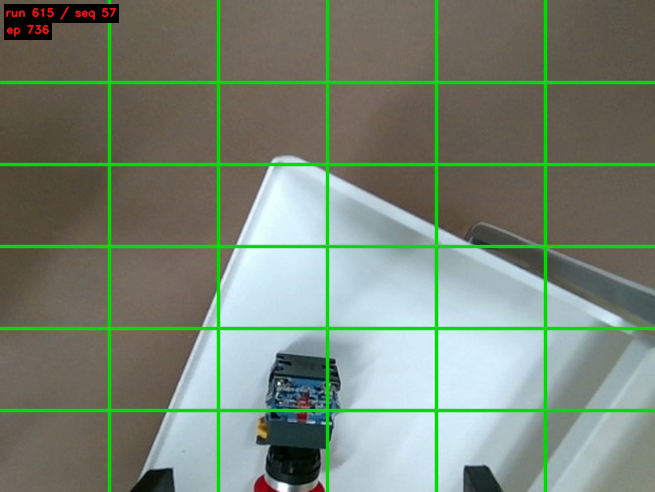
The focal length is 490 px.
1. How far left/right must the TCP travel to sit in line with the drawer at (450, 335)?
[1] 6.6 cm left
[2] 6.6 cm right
[2] 6.6 cm right
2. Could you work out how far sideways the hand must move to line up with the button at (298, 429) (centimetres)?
1.4 cm left
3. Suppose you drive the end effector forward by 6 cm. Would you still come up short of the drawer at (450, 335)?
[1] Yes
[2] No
[1] Yes
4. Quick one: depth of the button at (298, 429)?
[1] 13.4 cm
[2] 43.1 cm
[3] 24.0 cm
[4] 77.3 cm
[3] 24.0 cm
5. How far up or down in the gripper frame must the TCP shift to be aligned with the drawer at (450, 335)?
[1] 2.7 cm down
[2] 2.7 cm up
[2] 2.7 cm up
